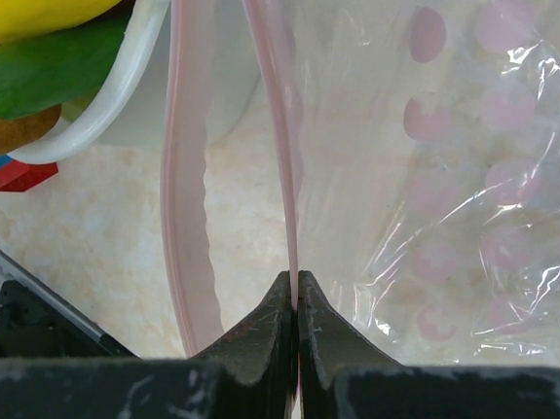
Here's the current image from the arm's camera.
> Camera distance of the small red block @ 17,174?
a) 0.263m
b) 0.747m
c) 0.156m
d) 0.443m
d
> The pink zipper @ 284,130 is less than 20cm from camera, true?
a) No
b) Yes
a
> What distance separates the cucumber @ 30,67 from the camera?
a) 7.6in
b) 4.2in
a
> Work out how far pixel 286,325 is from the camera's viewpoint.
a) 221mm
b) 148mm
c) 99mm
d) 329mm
c
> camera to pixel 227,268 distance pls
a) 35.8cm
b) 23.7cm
a
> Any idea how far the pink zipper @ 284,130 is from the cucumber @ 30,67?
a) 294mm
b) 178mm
b
